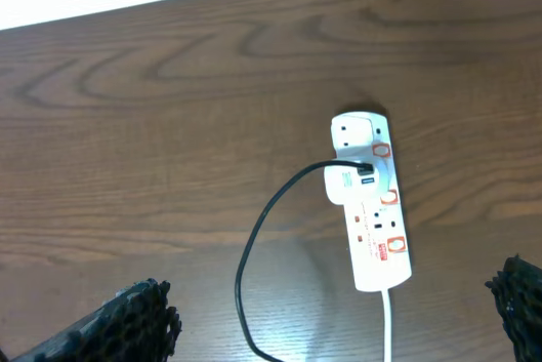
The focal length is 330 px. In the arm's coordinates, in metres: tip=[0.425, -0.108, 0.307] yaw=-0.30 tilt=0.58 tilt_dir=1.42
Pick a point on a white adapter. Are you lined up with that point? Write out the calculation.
White adapter: at (364, 191)
Spot straight below the gripper: (343, 243)
Error right in the picture: about 0.023 m
Error up in the picture: about 0.057 m
Picture right, in the arm's axes = (cos(yaw), sin(yaw)) = (cos(-0.30), sin(-0.30)) = (0.955, -0.296)
Picture up, in the arm's axes = (-sin(yaw), cos(yaw)) = (0.296, 0.955)
Move = error right * picture right + error up * picture up = 0.023 * (0.955, -0.296) + 0.057 * (0.296, 0.955) = (0.039, 0.048) m
New position = tip + move = (0.425, -0.108) + (0.039, 0.048) = (0.464, -0.060) m
Distance to move = sqrt(0.039^2 + 0.048^2) = 0.062 m
Lined up (within 0.02 m)? 0.062 >= 0.02, so no
